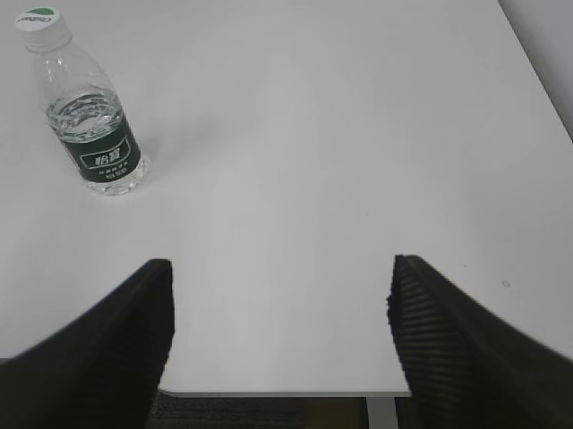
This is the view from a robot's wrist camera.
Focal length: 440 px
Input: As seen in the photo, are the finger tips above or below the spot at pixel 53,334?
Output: Above
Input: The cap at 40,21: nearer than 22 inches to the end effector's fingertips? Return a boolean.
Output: True
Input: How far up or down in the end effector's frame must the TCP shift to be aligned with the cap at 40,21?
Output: Up 2.3 inches
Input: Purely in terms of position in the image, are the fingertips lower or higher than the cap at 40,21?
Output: Lower
